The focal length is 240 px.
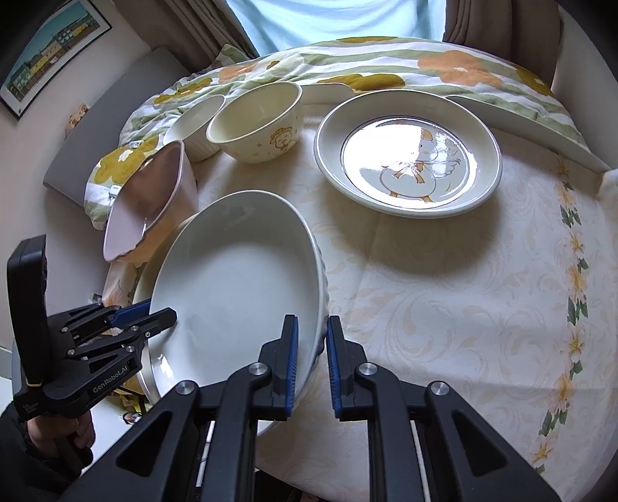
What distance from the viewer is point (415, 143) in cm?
19.9

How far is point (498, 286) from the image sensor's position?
0.136 metres

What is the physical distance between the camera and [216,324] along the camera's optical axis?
167 millimetres

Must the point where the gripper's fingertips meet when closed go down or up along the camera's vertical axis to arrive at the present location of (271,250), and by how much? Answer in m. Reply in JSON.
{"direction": "up", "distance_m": 0.046}

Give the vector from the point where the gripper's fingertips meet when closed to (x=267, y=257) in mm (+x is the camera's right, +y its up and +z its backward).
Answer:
(-31, 41, -34)

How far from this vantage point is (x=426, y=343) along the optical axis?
14.1cm

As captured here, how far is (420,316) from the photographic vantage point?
0.489ft

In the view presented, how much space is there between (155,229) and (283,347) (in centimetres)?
17.4

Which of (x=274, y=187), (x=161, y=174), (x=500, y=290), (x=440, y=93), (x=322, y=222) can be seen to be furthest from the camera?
(x=440, y=93)

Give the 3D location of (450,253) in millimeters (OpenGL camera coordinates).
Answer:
(106, 8, -157)

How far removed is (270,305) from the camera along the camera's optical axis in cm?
15.1

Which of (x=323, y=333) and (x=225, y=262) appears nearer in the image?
(x=323, y=333)

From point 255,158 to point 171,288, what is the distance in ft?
0.499

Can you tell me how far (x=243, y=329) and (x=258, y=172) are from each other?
0.172 meters

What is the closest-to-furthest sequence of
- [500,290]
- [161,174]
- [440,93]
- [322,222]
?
1. [500,290]
2. [322,222]
3. [161,174]
4. [440,93]

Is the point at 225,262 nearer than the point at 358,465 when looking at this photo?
No

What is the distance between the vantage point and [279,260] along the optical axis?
157 millimetres

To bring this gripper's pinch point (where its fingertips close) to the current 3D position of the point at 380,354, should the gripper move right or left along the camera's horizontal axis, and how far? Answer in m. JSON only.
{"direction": "right", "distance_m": 0.046}

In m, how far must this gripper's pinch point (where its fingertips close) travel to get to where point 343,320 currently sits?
0.041

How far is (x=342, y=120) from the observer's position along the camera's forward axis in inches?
8.27

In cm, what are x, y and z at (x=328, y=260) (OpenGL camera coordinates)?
(1.4, 0.2, -18.4)

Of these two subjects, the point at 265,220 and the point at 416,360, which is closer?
the point at 416,360

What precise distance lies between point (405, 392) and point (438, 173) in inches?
7.46

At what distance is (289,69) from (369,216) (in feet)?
2.718

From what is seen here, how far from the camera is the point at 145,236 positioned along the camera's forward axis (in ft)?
0.593

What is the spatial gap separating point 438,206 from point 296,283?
131mm

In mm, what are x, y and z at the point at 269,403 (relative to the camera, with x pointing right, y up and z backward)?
(-13, -44, -64)
